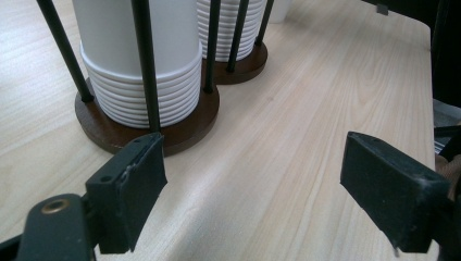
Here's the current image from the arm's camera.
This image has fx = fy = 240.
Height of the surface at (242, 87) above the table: 0.00 m.
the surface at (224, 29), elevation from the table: 0.05 m.
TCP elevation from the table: 0.05 m.
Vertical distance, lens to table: 0.14 m.
